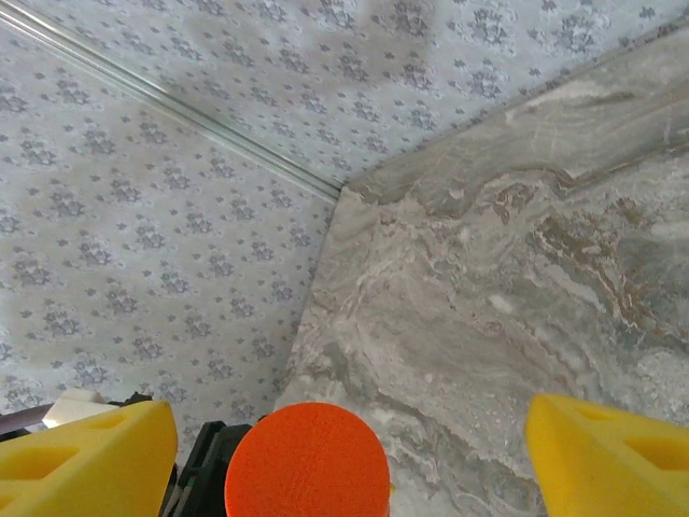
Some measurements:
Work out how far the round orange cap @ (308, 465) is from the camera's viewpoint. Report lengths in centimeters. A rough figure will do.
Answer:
13 centimeters
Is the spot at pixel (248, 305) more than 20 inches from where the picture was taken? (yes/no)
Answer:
yes
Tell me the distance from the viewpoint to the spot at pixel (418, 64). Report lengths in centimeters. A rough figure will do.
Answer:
53 centimeters
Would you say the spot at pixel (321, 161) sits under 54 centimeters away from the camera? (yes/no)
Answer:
no
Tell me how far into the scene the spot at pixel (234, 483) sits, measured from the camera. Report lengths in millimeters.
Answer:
124 millimeters
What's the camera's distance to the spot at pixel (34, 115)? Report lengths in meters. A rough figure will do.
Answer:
0.65 meters
